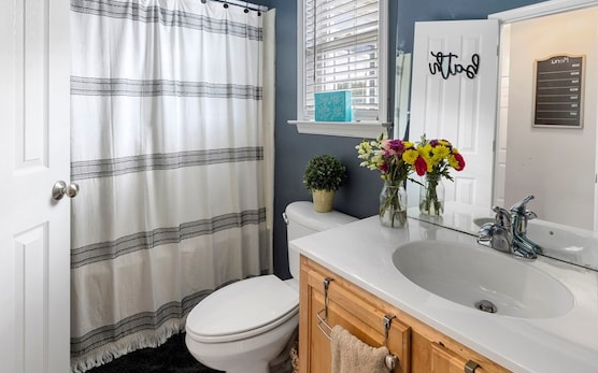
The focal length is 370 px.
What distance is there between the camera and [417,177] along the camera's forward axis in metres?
1.44

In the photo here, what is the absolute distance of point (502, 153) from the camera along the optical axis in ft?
3.84

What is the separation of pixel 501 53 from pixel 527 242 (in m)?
0.58

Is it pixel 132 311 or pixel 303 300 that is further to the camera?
pixel 132 311

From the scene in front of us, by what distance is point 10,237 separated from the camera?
1.07 metres

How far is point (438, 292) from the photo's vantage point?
1.09 m

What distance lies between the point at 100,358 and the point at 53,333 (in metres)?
0.58

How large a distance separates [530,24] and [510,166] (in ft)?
1.35

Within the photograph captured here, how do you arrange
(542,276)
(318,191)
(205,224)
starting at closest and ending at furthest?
(542,276), (318,191), (205,224)

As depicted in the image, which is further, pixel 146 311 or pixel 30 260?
pixel 146 311

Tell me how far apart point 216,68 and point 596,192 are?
1741 millimetres

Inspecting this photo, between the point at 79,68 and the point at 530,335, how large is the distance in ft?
6.00

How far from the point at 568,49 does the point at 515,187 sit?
1.30 feet

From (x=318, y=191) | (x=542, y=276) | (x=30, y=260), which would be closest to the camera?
(x=542, y=276)

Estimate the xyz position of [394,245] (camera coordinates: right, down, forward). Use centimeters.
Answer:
(29, 18, 114)

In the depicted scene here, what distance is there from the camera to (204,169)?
6.71 ft

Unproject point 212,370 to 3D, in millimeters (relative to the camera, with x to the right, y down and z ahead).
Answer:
(-417, 883, 1776)

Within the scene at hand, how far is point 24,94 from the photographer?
3.64ft

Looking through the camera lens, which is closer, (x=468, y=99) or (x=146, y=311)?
(x=468, y=99)

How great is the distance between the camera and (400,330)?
833 mm

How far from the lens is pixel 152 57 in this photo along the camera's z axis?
1805 millimetres

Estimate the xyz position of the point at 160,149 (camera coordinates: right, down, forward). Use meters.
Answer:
(-0.70, -0.19, 1.87)

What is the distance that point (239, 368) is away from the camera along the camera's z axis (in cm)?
142
